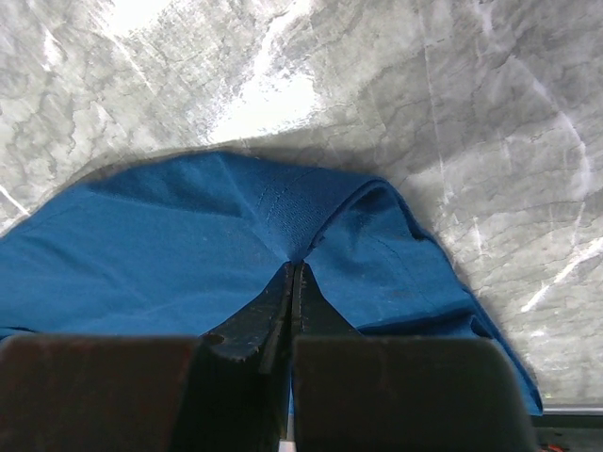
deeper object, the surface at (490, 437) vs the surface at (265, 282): The surface at (265, 282)
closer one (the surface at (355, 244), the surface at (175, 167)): The surface at (175, 167)
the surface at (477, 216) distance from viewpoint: 15.2 cm
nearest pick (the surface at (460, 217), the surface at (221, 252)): The surface at (460, 217)
